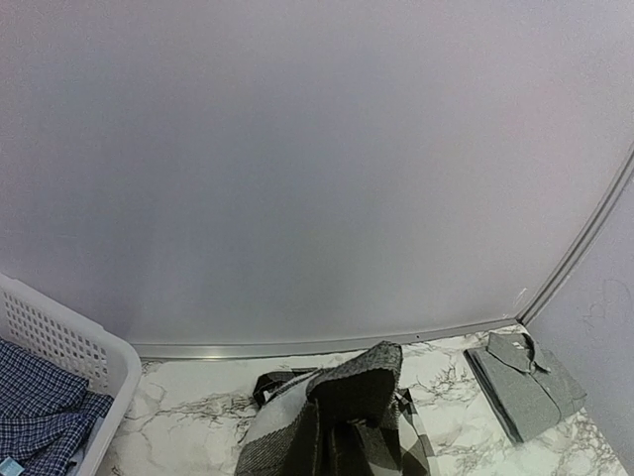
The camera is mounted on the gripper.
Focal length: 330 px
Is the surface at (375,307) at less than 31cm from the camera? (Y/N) N
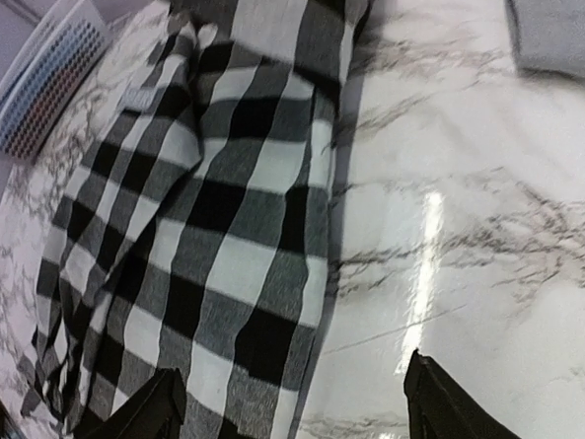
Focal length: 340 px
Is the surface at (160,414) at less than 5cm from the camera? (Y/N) N
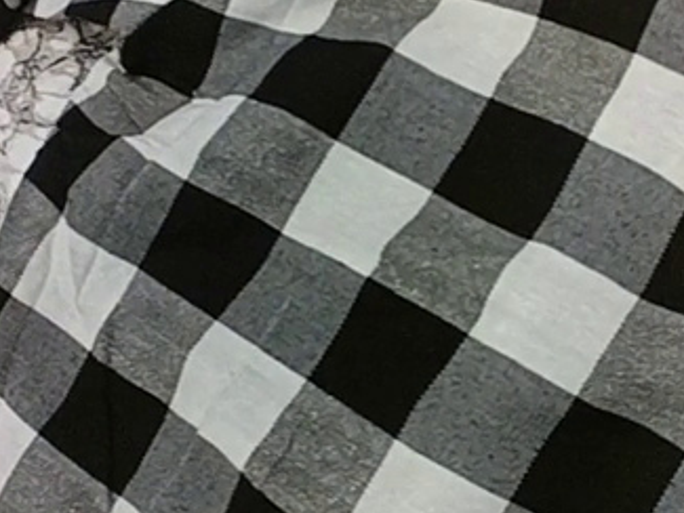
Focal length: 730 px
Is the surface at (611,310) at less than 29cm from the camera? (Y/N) Y
